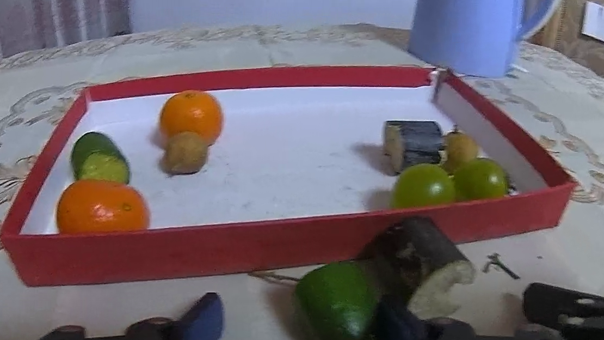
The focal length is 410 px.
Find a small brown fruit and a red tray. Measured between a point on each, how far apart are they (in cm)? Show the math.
Small brown fruit: at (187, 147), depth: about 23.4 cm
Red tray: at (293, 187), depth: about 24.4 cm
Gap across the image: about 6.7 cm
Depth gap = 24.4 - 23.4 = 1.0 cm
Total distance = sqrt(gap across the image^2 + depth gap^2) = sqrt(6.7^2 + 1.0^2) = 6.8 cm
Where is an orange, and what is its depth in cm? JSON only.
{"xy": [190, 110], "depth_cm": 24.9}
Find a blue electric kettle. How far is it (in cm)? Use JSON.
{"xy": [471, 24], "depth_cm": 45.1}
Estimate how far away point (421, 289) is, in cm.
15.4
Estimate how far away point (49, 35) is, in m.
0.921
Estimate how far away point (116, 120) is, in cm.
30.2
